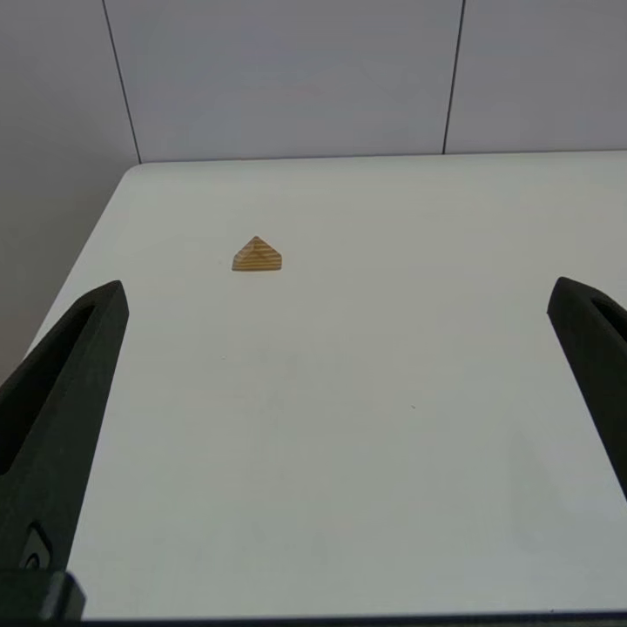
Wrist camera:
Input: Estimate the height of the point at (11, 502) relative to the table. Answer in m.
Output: 0.260 meters
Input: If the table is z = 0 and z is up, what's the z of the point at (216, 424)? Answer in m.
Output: 0.000 meters
